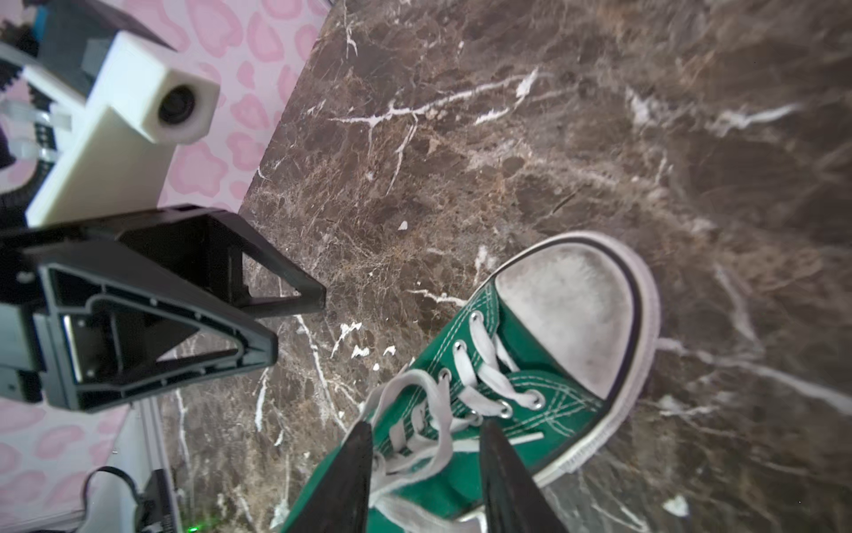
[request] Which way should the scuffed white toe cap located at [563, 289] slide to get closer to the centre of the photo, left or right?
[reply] left
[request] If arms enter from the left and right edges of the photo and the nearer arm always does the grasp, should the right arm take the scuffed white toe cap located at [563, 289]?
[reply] yes
